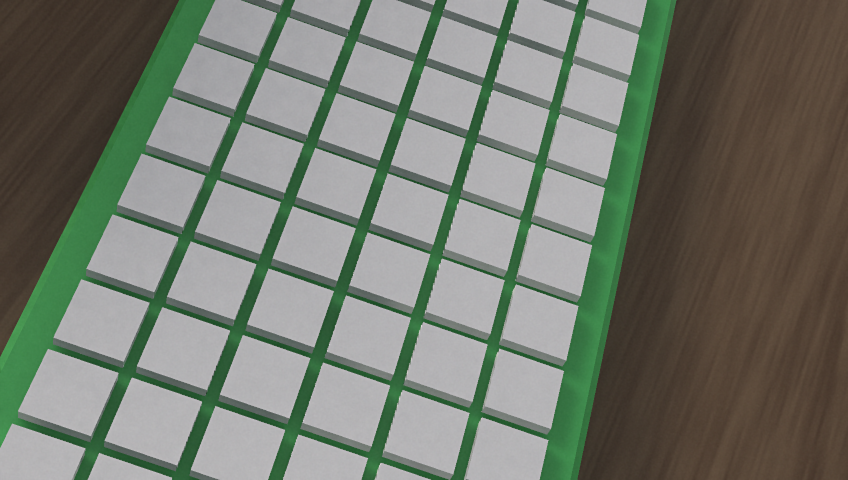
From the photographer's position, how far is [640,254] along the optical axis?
1.274 feet

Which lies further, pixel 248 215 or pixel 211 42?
pixel 211 42

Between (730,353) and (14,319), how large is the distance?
179mm

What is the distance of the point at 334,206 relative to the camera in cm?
35.3

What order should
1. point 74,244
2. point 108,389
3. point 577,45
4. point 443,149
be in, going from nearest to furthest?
point 108,389 < point 74,244 < point 443,149 < point 577,45

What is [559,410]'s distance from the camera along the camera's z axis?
340 mm

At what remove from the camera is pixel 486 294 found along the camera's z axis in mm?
349

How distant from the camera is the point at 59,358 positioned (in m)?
0.314

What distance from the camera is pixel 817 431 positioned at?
0.370m

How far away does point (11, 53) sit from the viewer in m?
0.377

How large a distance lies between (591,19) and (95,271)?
160 mm

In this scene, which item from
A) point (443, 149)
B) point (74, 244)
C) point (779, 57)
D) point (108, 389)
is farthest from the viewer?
point (779, 57)

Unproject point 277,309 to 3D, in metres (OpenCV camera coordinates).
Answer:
(-0.033, 0.016, 0.333)

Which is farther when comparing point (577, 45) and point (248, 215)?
point (577, 45)

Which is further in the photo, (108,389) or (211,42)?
(211,42)

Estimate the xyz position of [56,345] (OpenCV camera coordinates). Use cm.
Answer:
(-8.0, 2.3, 31.9)

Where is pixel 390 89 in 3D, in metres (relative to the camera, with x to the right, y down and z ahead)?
(-0.009, -0.039, 0.377)

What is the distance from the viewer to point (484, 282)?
0.351m

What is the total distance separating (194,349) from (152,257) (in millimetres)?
25

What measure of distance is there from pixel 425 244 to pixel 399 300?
0.73 inches

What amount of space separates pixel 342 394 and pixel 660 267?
106 mm

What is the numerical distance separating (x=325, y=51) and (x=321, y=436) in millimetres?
109

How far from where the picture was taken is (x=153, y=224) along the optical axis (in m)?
0.342
